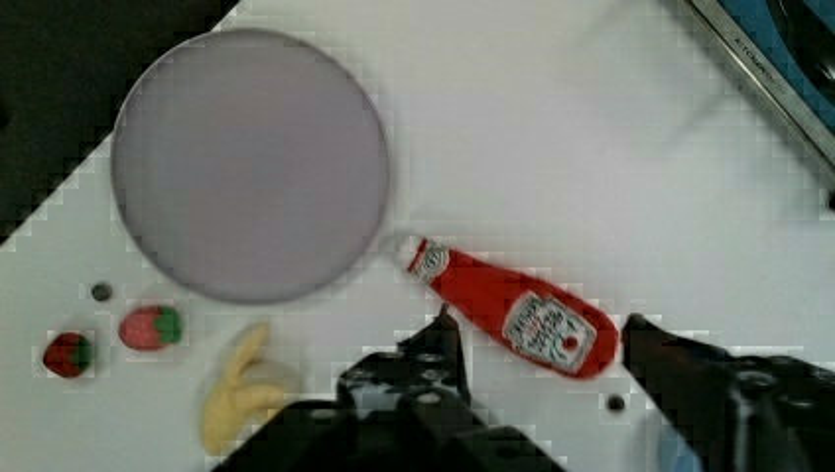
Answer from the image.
Can the hand, opened 0.092 m, get around the Ketchup? Answer yes or no.
yes
Before I go further, how long is the Ketchup? Use m.
0.209
How far off is the Ketchup from whoever took this picture? Use m.
0.519
